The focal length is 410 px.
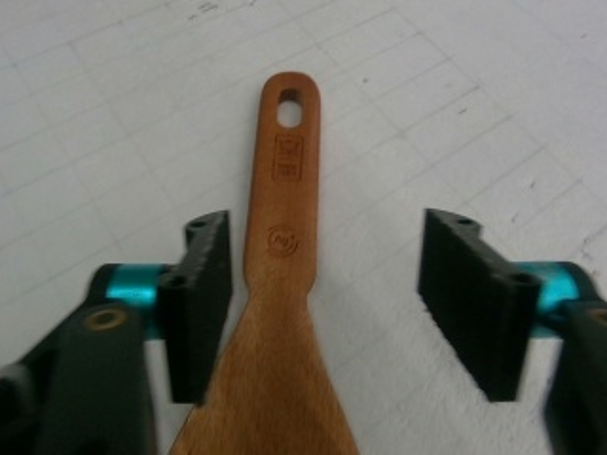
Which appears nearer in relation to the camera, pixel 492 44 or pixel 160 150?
pixel 160 150

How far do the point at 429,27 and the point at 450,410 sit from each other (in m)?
0.17

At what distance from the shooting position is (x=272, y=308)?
0.433 feet

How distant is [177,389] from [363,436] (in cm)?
7.5

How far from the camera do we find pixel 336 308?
14.1 centimetres

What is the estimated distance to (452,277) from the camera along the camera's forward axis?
89mm

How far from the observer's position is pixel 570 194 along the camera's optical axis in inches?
6.68

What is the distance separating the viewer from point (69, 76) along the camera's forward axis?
0.552ft

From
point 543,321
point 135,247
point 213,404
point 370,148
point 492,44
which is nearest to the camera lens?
point 543,321

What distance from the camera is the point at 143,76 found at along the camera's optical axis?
17.2cm

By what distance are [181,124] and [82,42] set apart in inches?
2.49

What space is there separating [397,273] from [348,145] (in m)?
0.06

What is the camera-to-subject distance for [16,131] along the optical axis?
6.14 inches

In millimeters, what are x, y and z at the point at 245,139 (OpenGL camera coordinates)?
(-23, 35, -165)

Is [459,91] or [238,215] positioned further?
[459,91]

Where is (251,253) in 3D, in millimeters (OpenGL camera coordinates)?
(-18, -9, -138)

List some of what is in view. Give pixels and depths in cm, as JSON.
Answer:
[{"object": "wooden spatula", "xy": [287, 247], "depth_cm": 14.0}]

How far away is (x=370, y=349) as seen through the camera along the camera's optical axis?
0.14 meters
